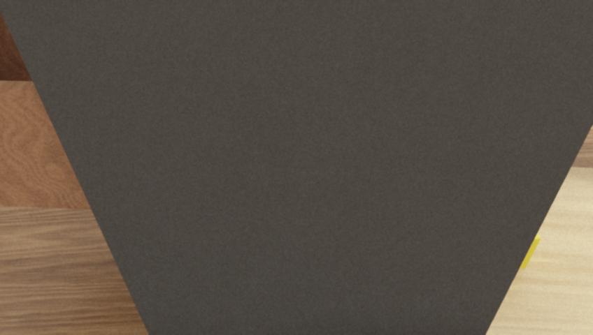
distance from pixel x=271, y=308 to pixel x=117, y=158 (millimeters)? Roughly is fine. Digits only.
Answer:
194
How much farther than pixel x=488, y=324 is pixel x=501, y=323 from the camera (millimeters)? Roughly is fine. Digits only.
Answer:
86
How far is pixel x=43, y=292 from me, looking through this camera (millimeters)? Roughly is fine. Digits only.
Answer:
535
Pixel x=43, y=292 from pixel x=301, y=331, distance (millimeters)? Roughly is fine. Digits only.
Answer:
302
From this vantage point, how far off is pixel x=117, y=158 (millimeters)? Roughly is fine. Digits only.
Answer:
308
